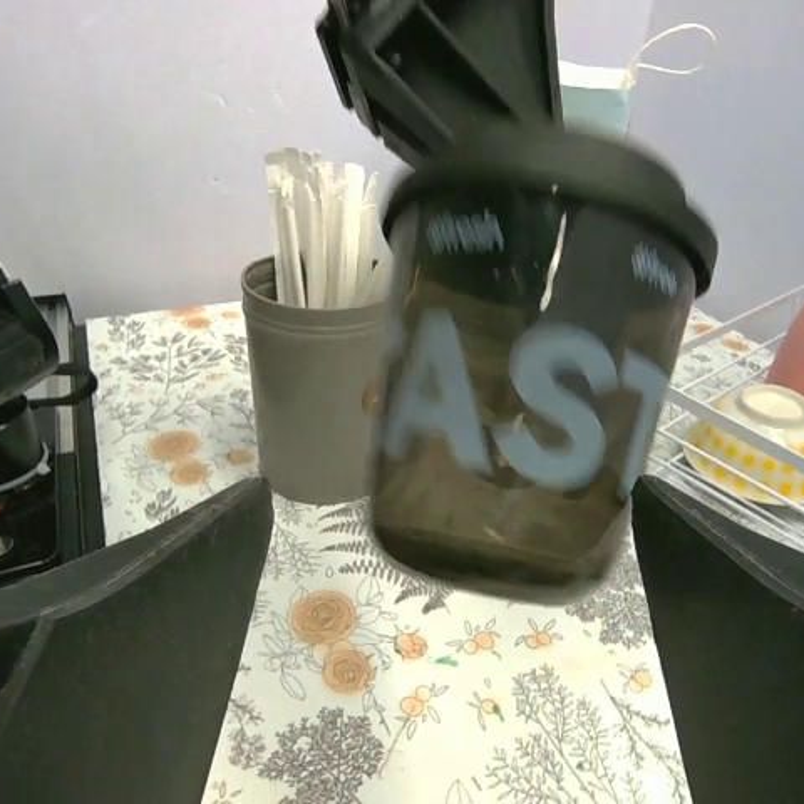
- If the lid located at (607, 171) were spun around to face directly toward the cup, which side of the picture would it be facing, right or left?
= left
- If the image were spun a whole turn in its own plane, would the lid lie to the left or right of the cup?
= right
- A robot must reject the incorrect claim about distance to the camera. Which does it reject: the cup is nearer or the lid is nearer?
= the cup is nearer
